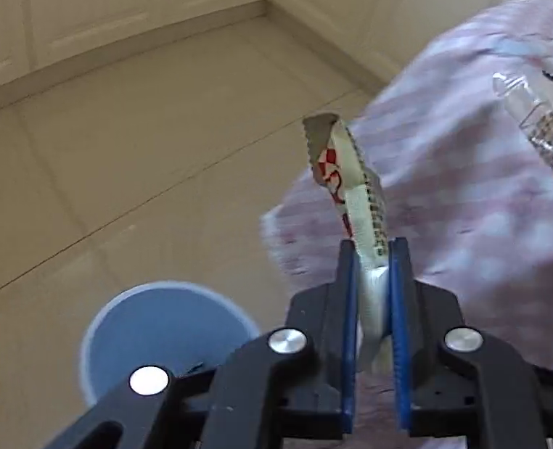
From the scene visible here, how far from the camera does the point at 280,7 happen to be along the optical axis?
1425mm

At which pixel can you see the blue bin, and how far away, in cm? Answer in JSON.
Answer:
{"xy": [162, 335], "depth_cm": 67.0}

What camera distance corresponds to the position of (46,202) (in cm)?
91.3

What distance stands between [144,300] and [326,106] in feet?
2.905

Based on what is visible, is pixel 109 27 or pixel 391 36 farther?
pixel 391 36

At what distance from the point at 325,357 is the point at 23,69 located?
119.7 centimetres

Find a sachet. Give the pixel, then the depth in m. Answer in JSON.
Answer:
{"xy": [347, 183], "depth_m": 0.114}

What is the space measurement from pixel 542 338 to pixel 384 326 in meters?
0.148

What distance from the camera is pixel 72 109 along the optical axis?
1.074 meters

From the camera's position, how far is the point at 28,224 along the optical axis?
2.868 feet

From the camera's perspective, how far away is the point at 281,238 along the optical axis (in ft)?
1.815

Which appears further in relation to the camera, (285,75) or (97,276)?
(285,75)

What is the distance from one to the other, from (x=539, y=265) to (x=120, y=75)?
48.35 inches

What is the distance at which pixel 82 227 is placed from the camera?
2.966 feet

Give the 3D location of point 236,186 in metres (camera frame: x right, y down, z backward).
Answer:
(-0.094, -0.087, -1.055)

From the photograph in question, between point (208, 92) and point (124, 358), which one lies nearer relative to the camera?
point (124, 358)

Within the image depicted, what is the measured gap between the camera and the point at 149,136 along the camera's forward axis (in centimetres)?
108.2

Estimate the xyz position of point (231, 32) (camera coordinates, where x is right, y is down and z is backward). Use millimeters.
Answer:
(-169, -635, -1408)

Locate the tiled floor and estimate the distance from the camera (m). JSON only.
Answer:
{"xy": [90, 121], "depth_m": 1.065}

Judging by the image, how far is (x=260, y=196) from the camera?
1.052 metres
